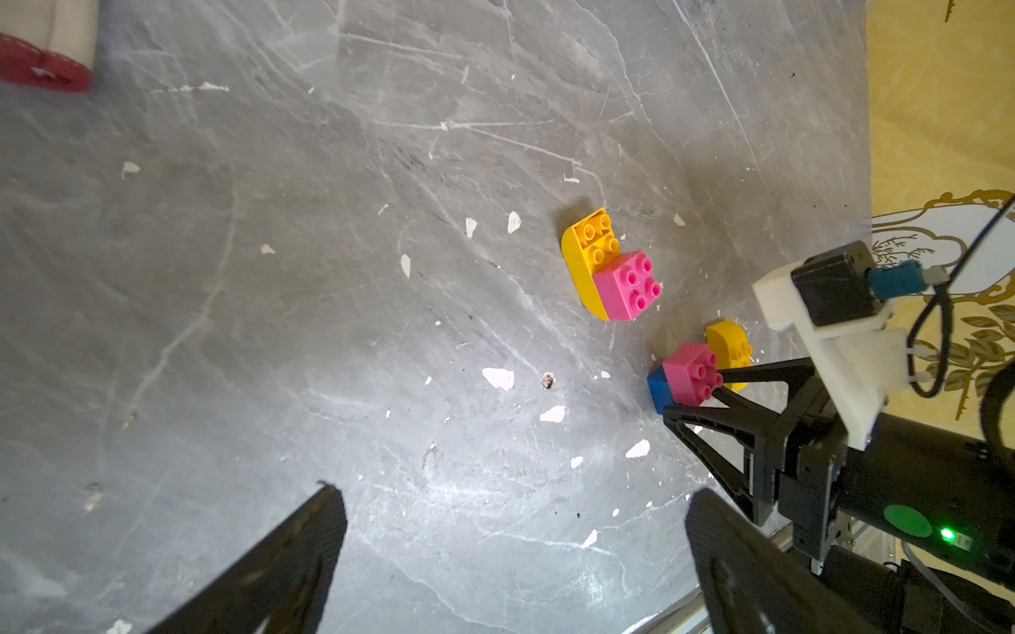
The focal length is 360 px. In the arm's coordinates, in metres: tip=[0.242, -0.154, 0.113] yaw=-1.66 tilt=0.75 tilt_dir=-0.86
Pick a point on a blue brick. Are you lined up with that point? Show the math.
Blue brick: at (658, 390)
Spot straight below the gripper: (401, 419)
Gap right in the picture ≈ 0.195 m
Gap up in the picture ≈ -0.004 m
Picture right, in the arm's axes = (cos(yaw), sin(yaw)) = (cos(-1.66), sin(-1.66)) = (-0.089, -0.996)
Picture up, in the arm's axes = (-sin(yaw), cos(yaw)) = (0.996, -0.089)
Move = gap right · picture right + gap up · picture up = 0.195 · (-0.089, -0.996) + (-0.004) · (0.996, -0.089) = (-0.021, -0.194) m
Target = tip + move = (0.242, -0.154) + (-0.021, -0.194) = (0.221, -0.348) m
Distance to move = √((-0.021)² + (-0.194)²) = 0.195 m
Lined up (within 0.02 m)? 0.195 ≥ 0.02, so no
